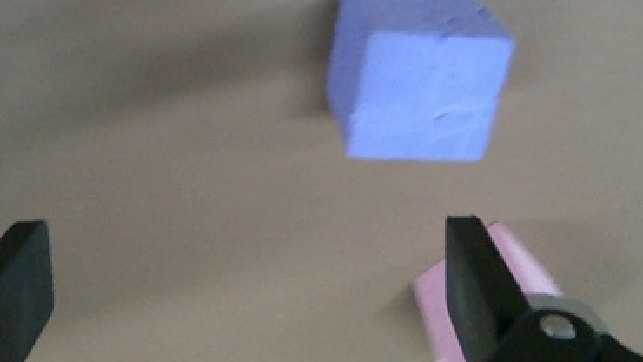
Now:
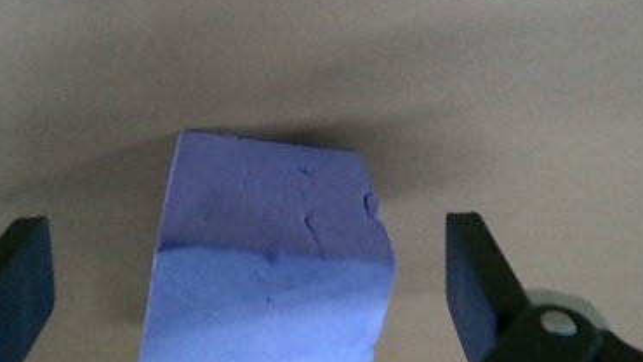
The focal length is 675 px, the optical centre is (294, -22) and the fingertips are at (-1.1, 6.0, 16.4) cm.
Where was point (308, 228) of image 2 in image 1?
[452, 25]
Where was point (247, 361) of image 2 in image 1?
[419, 108]
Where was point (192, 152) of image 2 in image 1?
out of view
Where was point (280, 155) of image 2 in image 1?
out of view
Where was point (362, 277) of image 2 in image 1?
[491, 51]
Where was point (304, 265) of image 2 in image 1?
[456, 43]
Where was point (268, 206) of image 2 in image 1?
[421, 17]
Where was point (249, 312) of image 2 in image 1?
[421, 75]
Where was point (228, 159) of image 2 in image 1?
out of view
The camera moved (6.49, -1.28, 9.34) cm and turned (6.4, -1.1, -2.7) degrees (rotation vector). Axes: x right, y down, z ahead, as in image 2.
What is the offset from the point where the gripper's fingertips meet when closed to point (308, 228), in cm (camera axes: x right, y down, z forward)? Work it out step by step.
Same point in image 1: (452, 25)
Lens distortion: small
With the camera's turn undone = (452, 25) rotated by (-6.4, 1.1, 2.7) degrees = (464, 110)
Disparity in x = 464 − 308 = 156 px
Pixels from centre = 464 − 294 = 170 px
Depth = (focal length × move right − pixels from centre × move ahead) / disparity = (675 × 6.49 − 170 × 9.34) / 156 = (4380.75 − 1587.8) / 156 = 2792.95 / 156 = 17.9 cm
Right of the camera = (x − centre x) × depth / focal length = (308 − 294) × 17.9 / 675 = 0.4 cm
Down from the camera = (y − centre y) × depth / focal length = (228 − (-22)) × 17.9 / 675 = 6.6 cm
From the fingertips = (right, down, depth) − fingertips = (0.4, 6.6, 17.9) − (-1.1, 6.0, 16.4) = (1.5, 0.6, 1.5) cm
Between the fingers? maybe
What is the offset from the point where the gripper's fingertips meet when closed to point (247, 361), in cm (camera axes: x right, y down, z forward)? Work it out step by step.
Same point in image 1: (419, 108)
Lens distortion: small
With the camera's turn undone = (419, 108) rotated by (-6.4, 1.1, 2.7) degrees = (428, 195)
Disparity in x = 428 − 247 = 181 px
Pixels from centre = 428 − 294 = 134 px
Depth = (focal length × move right − pixels from centre × move ahead) / disparity = (675 × 6.49 − 134 × 9.34) / 181 = (4380.75 − 1251.56) / 181 = 3129.19 / 181 = 17.3 cm
Right of the camera = (x − centre x) × depth / focal length = (247 − 294) × 17.3 / 675 = -1.2 cm
Down from the camera = (y − centre y) × depth / focal length = (361 − (-22)) × 17.3 / 675 = 9.8 cm
From the fingertips = (right, down, depth) − fingertips = (-1.2, 9.8, 17.3) − (-1.1, 6.0, 16.4) = (-0.1, 3.8, 0.9) cm
Between the fingers? no
